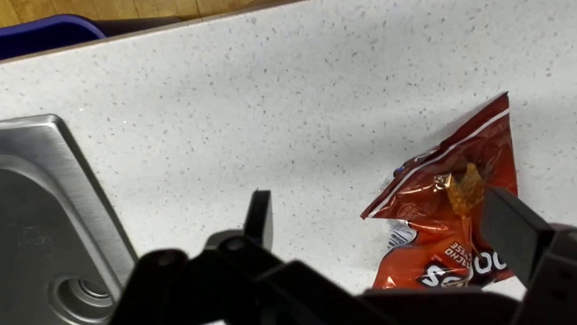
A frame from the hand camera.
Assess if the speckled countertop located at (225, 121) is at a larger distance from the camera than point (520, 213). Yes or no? yes
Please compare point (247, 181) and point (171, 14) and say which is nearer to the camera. point (247, 181)
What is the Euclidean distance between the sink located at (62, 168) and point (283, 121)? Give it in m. roughly 0.190 m
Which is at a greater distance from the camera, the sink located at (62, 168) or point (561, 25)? the sink located at (62, 168)
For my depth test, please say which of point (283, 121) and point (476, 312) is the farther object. point (283, 121)
